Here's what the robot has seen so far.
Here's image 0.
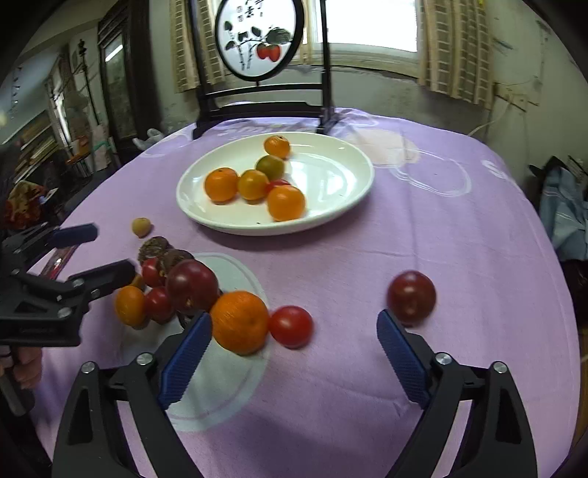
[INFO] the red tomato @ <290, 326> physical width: 3.2cm
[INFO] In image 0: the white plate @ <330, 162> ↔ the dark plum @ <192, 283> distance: 26.9cm
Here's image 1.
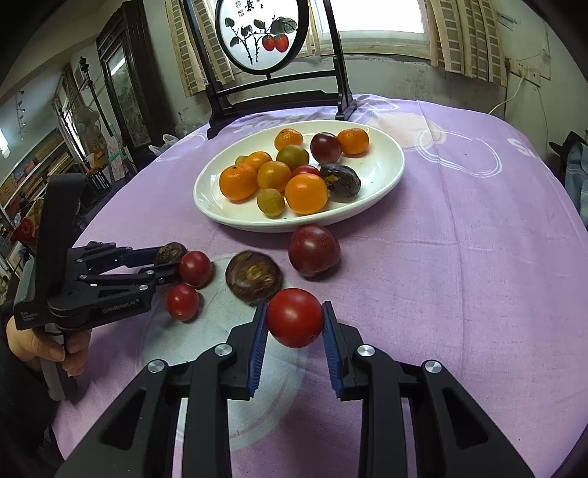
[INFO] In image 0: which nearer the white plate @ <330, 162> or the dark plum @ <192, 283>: The dark plum
